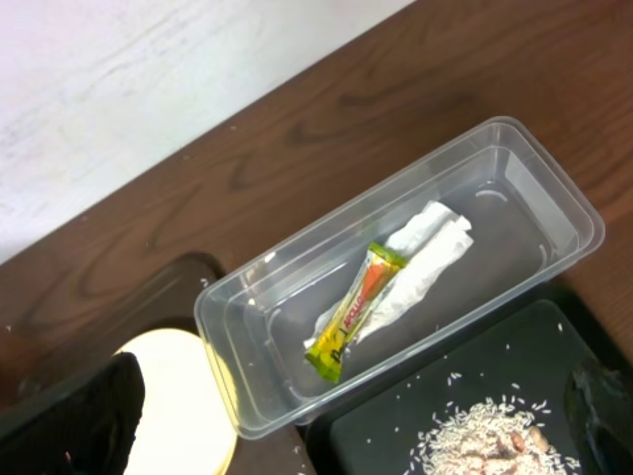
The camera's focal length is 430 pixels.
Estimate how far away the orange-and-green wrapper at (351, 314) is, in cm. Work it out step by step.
Real size: about 13.3 cm
Opposite edges: (318, 373), (388, 251)
Size in the image = sqrt((388 - 318)^2 + (373 - 251)^2) = 141 px
Depth = focal length * real size / size in the image = 430 * 13.3 / 141 = 40.6 cm
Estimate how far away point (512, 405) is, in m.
0.377
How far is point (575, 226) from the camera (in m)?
0.335
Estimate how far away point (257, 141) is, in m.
0.538
